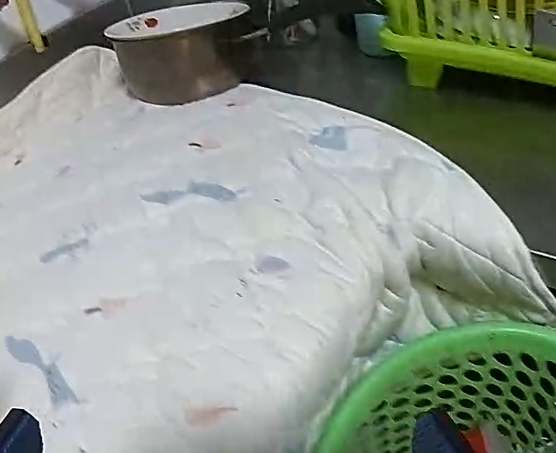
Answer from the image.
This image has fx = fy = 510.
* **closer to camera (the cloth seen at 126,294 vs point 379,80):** The cloth seen at 126,294
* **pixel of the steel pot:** 180,57
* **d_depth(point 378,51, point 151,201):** 7.3in
